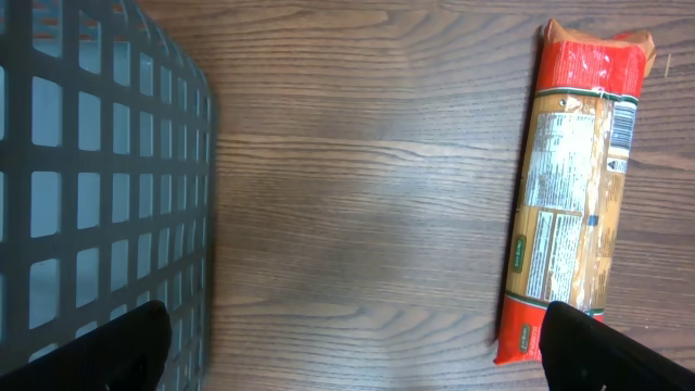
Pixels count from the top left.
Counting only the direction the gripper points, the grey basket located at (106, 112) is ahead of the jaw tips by 120 mm.
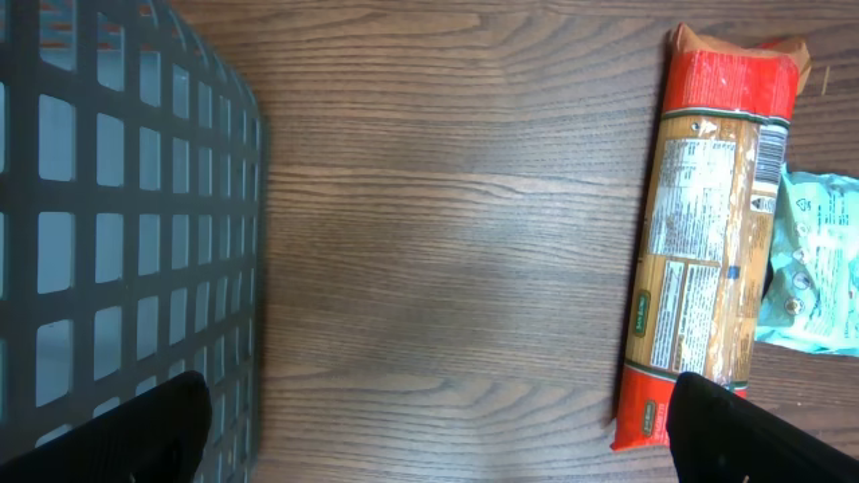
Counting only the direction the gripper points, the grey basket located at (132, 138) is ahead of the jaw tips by 120 mm.
